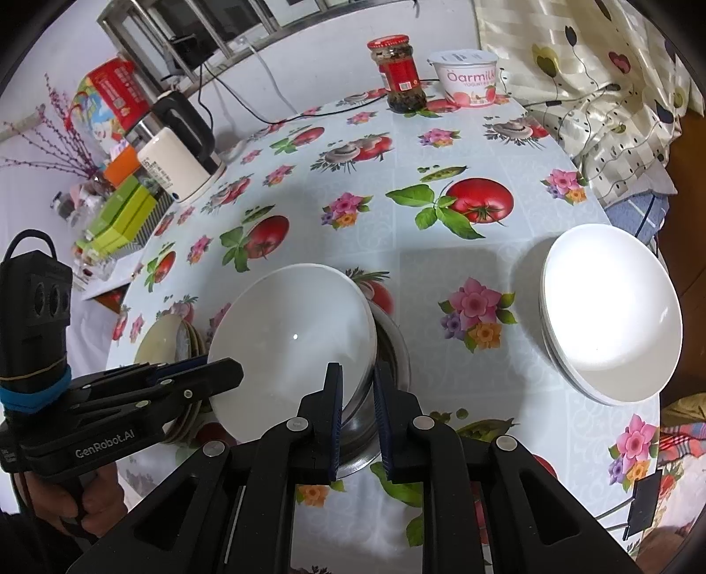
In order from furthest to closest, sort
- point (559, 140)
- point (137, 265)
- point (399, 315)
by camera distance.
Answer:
point (137, 265) → point (559, 140) → point (399, 315)

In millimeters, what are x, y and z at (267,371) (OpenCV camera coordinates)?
(-59, 49, 177)

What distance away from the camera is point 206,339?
27.1cm

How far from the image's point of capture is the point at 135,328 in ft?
1.18

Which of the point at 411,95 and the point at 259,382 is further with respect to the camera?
the point at 411,95

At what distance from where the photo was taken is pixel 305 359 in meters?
0.18

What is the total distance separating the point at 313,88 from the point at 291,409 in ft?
2.37

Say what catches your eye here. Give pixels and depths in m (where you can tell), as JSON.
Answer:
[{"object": "tilted white bowl", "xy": [291, 345], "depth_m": 0.183}, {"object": "white kettle", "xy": [177, 159], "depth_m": 0.411}, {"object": "curtain", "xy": [596, 88]}, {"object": "red-lidded jar", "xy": [399, 75], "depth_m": 0.301}, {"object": "yoghurt tub", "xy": [468, 75]}, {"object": "steel bowl", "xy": [393, 349], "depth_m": 0.152}]

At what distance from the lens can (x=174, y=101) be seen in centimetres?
31.0

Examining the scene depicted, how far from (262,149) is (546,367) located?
0.59 metres

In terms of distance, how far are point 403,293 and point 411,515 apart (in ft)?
0.55

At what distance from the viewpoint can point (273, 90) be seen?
21.38 inches

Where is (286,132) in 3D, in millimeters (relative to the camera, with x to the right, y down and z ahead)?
(-139, -356, 485)

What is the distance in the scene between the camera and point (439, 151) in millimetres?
283

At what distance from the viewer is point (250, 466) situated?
0.06 m

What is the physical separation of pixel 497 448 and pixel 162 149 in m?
0.62

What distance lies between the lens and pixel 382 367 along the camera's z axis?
11.5 cm

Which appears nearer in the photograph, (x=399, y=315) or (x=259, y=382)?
(x=259, y=382)
